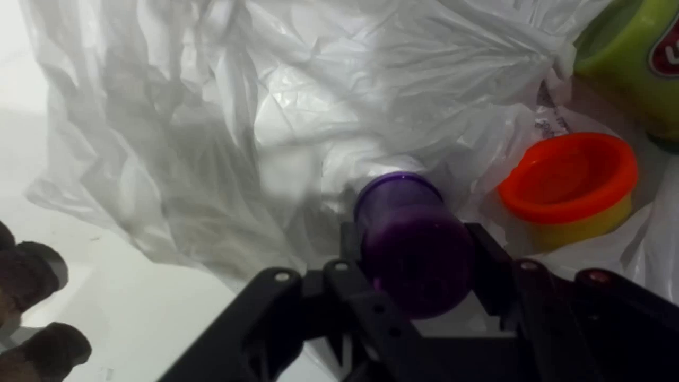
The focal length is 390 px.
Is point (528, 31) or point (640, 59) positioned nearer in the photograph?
point (640, 59)

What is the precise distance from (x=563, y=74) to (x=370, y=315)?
13.8 cm

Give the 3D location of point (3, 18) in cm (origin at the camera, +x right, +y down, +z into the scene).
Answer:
(-14.5, -7.5, 16.7)

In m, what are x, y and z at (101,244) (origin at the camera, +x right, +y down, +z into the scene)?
(-0.129, 0.027, 0.208)

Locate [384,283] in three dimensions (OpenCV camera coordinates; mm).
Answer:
(16, 33, 141)

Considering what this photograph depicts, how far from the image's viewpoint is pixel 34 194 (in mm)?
197

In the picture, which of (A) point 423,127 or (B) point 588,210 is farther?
(A) point 423,127

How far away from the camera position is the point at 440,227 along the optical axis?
0.14 m

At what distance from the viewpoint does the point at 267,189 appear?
0.18 m

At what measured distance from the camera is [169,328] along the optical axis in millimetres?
230

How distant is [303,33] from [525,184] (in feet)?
0.39

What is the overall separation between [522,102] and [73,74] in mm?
197

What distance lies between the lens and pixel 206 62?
6.29 inches

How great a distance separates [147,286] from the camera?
0.717 feet

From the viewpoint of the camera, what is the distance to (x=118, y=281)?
0.22 meters

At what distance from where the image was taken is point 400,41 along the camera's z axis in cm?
16.7

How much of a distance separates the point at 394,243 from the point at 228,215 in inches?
3.42

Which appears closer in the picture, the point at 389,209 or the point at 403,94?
the point at 389,209

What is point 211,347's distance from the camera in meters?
0.09

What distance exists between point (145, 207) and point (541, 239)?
18.2cm

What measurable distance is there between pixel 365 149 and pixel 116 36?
113mm
